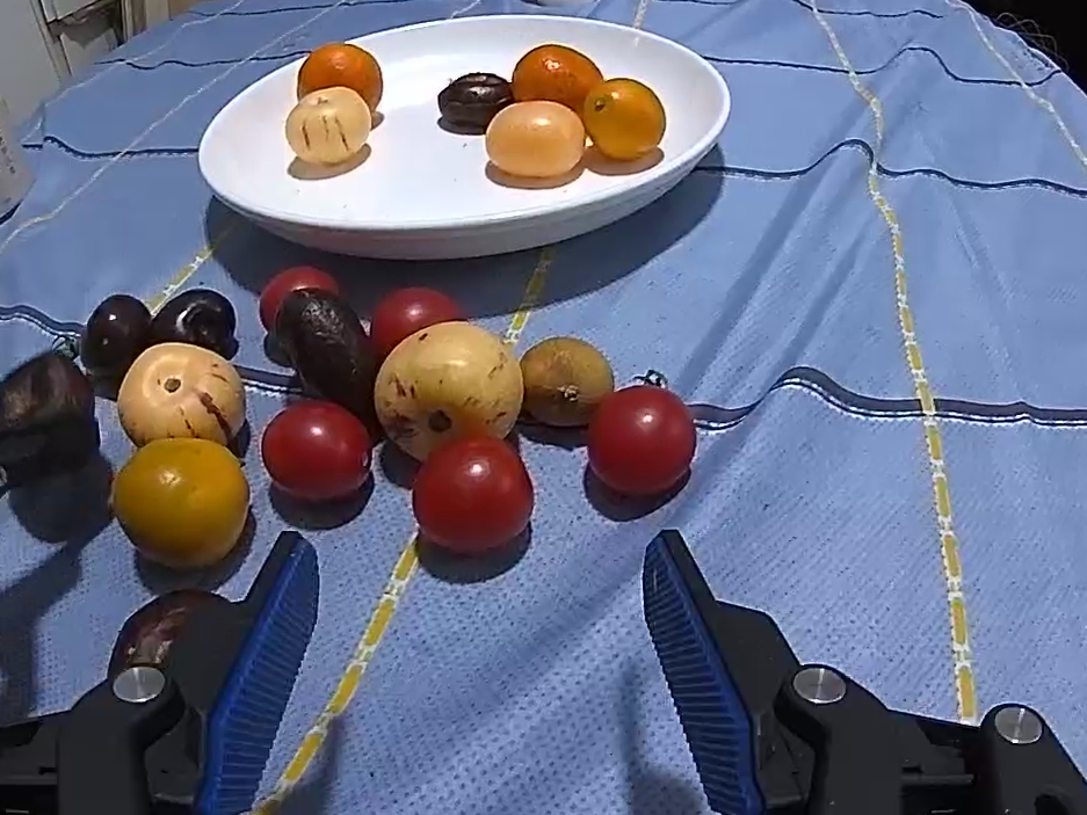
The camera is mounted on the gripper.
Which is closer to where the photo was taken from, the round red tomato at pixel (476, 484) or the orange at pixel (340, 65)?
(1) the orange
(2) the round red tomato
(2)
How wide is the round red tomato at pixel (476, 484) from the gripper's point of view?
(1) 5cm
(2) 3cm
(2)
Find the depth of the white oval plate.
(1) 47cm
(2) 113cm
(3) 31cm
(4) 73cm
(3)
